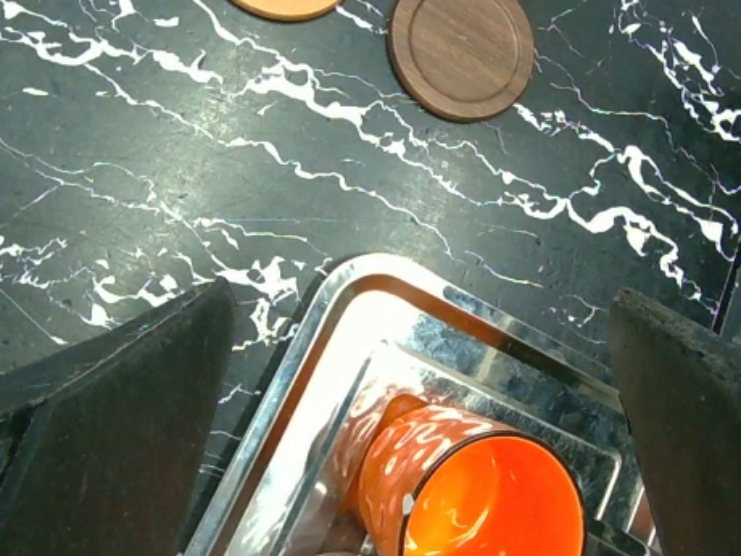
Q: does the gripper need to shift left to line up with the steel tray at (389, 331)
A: yep
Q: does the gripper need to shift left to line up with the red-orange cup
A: nope
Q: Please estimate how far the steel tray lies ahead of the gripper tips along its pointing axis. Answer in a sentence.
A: The gripper's remaining advance to be level with the steel tray is 9.3 cm.
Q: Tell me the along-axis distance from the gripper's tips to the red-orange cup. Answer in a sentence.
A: Moving straight along its axis, the tool tip reaches the level of the red-orange cup after 1.7 cm.
